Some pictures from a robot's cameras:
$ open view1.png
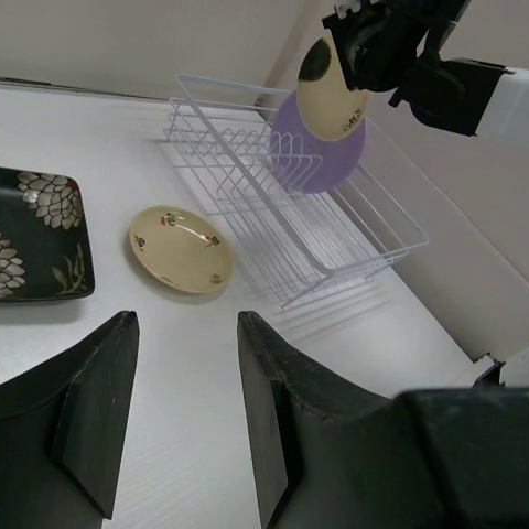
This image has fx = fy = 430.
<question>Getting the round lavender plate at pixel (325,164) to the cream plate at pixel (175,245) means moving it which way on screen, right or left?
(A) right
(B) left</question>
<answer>(B)</answer>
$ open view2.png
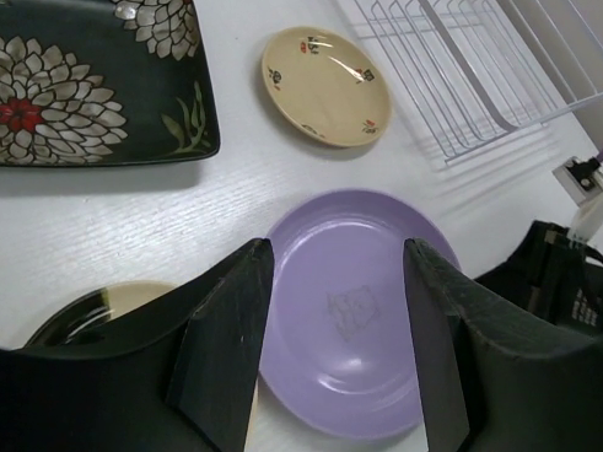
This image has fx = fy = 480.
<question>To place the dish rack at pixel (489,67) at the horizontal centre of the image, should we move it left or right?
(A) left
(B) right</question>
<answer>(A)</answer>
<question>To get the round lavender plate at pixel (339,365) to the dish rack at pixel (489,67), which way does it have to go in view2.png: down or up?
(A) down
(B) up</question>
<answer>(B)</answer>
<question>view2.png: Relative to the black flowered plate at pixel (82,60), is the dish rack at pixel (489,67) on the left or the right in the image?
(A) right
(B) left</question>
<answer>(A)</answer>
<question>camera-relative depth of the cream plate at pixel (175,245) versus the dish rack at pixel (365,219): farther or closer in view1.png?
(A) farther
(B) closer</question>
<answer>(B)</answer>
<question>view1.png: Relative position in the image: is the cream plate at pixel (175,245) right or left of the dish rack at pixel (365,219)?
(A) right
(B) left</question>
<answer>(B)</answer>
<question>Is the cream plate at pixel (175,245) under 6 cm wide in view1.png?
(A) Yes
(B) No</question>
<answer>(B)</answer>
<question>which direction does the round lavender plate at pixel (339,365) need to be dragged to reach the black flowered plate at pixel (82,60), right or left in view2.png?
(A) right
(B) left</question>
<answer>(B)</answer>
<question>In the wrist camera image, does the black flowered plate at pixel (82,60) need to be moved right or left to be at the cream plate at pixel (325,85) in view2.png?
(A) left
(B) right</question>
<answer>(B)</answer>
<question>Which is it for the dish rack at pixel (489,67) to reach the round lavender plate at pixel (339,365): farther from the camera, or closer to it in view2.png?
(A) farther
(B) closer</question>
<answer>(B)</answer>
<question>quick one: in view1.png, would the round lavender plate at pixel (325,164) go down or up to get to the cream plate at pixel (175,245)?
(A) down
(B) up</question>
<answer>(A)</answer>
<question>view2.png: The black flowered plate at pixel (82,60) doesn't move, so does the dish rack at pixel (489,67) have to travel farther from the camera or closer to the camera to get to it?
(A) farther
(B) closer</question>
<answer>(B)</answer>
